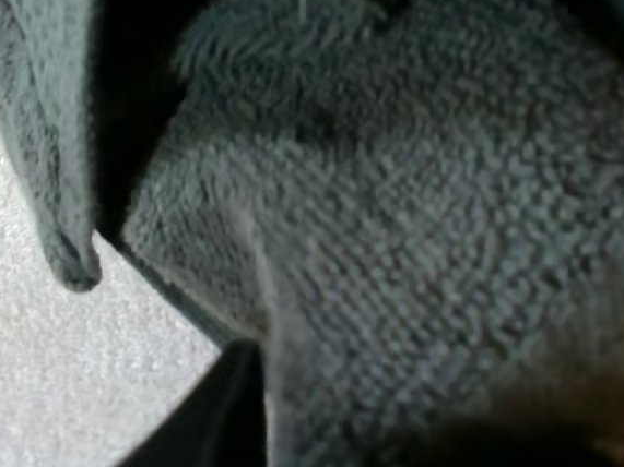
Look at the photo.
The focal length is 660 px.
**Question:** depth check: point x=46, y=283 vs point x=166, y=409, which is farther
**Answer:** point x=46, y=283

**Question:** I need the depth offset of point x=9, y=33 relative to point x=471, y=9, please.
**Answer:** 5.4 centimeters

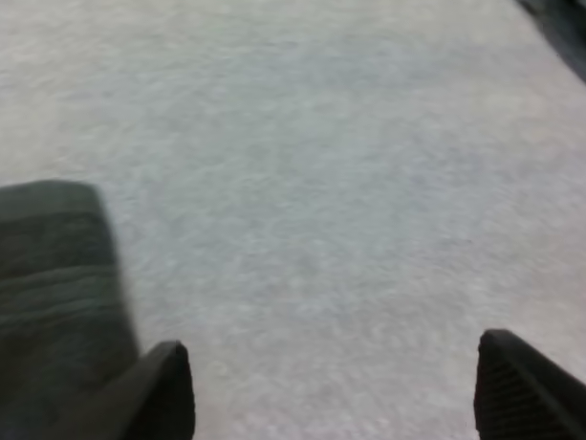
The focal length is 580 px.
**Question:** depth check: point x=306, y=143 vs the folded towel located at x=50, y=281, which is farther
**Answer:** point x=306, y=143

